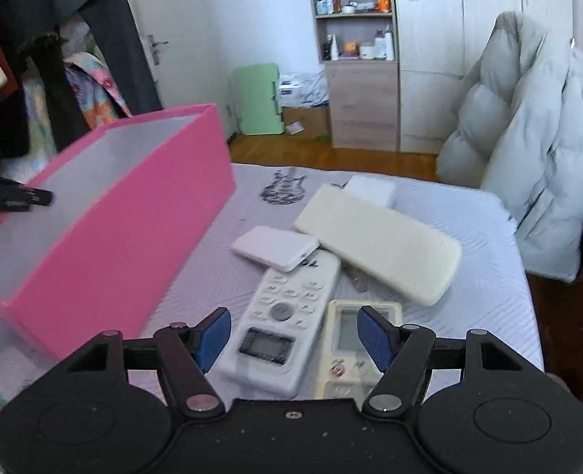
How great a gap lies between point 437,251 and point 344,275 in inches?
3.10

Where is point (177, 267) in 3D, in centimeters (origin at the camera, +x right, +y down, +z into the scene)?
(-10.6, 2.8, 27.2)

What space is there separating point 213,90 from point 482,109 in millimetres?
1977

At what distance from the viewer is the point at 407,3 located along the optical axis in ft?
4.15

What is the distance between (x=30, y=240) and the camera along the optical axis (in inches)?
10.70

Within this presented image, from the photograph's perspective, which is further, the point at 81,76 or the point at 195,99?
the point at 195,99

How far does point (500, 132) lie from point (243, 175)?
0.67m

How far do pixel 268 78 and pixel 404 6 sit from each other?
119.4 cm

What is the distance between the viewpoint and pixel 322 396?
0.16 m

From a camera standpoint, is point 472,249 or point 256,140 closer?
point 472,249

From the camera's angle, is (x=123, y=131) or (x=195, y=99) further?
(x=195, y=99)

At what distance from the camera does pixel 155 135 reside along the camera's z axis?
35.5cm

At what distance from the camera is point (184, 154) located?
0.871 ft

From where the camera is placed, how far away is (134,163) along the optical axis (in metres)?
0.39

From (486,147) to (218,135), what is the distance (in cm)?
72.8

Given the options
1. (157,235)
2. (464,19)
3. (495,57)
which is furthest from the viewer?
(464,19)

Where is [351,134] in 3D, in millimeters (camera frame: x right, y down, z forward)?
(405, -688, 1972)

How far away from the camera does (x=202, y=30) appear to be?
1.83m

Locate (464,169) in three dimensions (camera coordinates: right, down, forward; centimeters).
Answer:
(50.6, -20.1, 78.9)

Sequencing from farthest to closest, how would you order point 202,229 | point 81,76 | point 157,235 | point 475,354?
point 81,76 → point 202,229 → point 157,235 → point 475,354

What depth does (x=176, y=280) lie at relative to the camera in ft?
0.87

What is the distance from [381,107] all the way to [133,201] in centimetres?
188.0

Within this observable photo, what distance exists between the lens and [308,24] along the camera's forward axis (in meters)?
1.78
